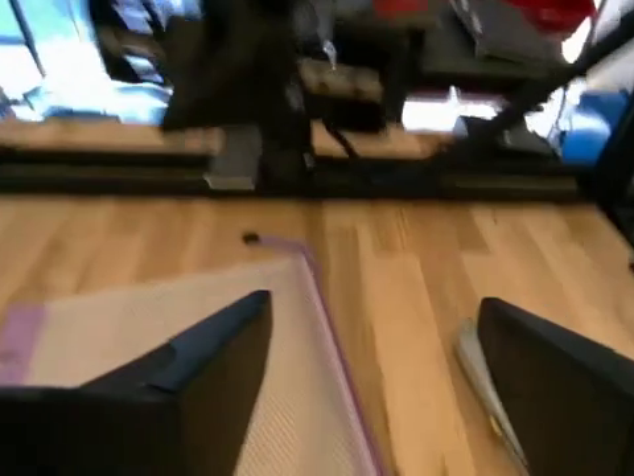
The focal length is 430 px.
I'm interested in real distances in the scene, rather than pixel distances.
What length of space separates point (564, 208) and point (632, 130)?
0.10 metres

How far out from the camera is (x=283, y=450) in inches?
10.29

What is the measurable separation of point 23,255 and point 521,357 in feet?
1.40

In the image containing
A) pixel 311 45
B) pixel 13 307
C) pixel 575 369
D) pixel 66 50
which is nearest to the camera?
pixel 575 369

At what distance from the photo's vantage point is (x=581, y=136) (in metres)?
0.49

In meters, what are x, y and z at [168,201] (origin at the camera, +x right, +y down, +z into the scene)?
(-0.155, -0.038, 0.454)

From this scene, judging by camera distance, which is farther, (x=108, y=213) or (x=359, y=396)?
(x=108, y=213)

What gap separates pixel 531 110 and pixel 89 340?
0.41 meters

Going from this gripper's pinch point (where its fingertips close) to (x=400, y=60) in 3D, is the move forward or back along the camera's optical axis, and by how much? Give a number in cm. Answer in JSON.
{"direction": "forward", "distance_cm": 13.7}

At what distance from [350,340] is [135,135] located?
37.7cm

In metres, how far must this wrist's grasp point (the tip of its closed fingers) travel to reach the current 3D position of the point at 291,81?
0.18

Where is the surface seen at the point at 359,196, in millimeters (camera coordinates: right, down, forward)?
(47, -45, 465)

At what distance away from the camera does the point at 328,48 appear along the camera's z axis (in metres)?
0.25

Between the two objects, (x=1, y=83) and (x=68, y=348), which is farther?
(x=1, y=83)

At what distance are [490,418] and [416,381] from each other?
0.05m

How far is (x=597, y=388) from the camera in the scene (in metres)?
0.06

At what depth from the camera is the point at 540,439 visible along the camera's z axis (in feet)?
0.25

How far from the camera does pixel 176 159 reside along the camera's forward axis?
1.582 ft

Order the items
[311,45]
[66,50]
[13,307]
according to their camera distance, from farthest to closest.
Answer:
[66,50], [13,307], [311,45]

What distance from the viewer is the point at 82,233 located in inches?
16.22

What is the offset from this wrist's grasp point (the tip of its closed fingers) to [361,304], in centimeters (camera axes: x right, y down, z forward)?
(2.2, 3.6, 24.6)

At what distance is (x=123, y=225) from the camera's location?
422 mm

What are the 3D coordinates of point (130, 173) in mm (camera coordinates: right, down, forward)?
(-200, -68, 465)

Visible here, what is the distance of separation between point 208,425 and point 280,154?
1.302 ft

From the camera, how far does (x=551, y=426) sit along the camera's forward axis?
0.241 feet

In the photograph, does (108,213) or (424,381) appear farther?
(108,213)

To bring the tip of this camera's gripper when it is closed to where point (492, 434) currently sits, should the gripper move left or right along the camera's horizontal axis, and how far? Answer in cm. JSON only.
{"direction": "right", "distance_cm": 10.1}
